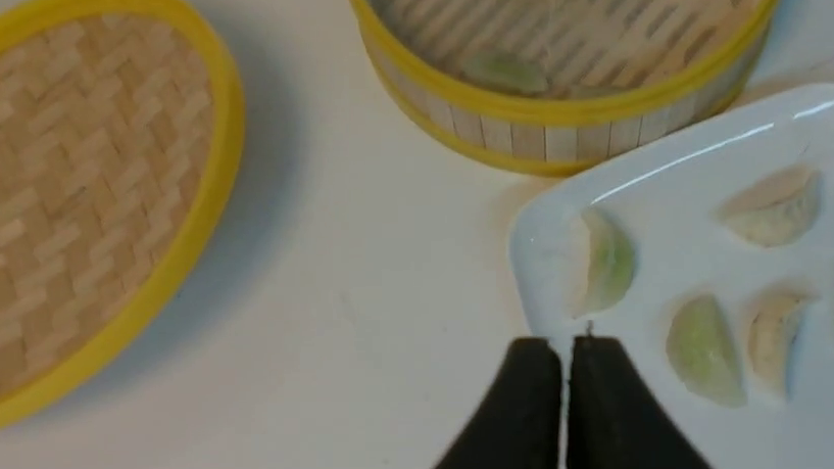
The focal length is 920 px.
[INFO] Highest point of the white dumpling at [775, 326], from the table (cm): 1.9
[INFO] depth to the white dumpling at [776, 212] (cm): 50.5
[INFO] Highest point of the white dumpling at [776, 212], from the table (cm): 1.6
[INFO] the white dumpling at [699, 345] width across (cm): 3.4
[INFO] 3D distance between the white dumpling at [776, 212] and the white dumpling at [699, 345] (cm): 8.9
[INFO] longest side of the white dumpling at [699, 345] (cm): 5.3
